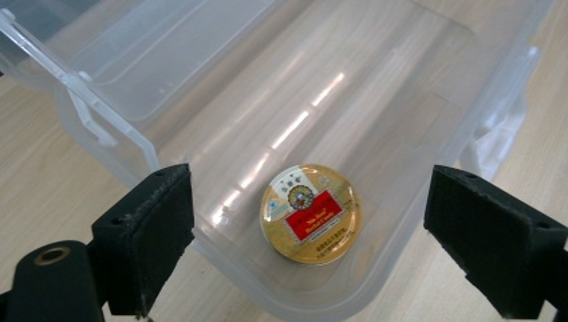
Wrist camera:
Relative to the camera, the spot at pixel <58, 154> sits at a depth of 25.0 centimetres.
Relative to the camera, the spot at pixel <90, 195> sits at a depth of 23.5 centimetres.
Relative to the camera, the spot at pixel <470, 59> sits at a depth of 28.1 centimetres.
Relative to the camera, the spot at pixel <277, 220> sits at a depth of 20.0 centimetres.
